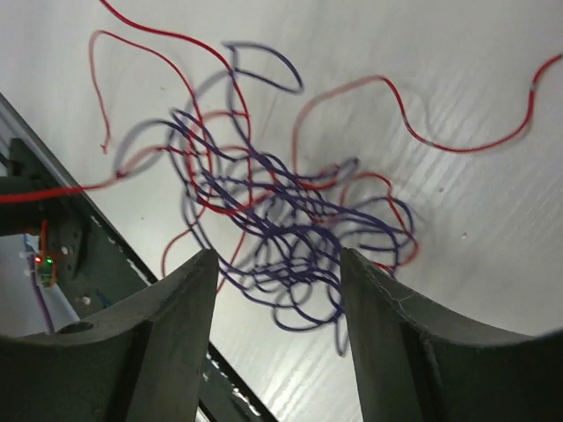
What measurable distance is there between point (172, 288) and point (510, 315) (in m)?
0.130

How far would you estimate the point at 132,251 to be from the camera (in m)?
0.329

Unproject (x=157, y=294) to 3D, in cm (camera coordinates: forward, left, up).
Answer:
(9.7, 3.2, -2.1)

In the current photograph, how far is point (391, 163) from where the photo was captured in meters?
0.173

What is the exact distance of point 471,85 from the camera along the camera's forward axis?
150 mm

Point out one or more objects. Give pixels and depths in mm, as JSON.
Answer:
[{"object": "white table", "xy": [525, 220], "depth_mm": 143}]

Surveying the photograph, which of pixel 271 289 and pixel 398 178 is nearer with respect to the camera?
pixel 398 178

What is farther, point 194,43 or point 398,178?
point 194,43

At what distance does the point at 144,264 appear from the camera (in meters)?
0.312

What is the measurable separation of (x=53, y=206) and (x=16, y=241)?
0.160 meters

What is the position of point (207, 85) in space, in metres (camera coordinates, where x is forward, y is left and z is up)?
(0.244, 0.048, 0.080)

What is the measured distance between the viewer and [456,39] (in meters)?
0.151

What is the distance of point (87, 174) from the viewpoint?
357 millimetres

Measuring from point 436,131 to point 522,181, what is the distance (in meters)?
0.038

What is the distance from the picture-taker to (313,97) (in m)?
0.195

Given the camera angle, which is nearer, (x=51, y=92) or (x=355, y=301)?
(x=355, y=301)

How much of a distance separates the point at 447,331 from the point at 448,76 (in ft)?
0.395

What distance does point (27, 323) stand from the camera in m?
0.498
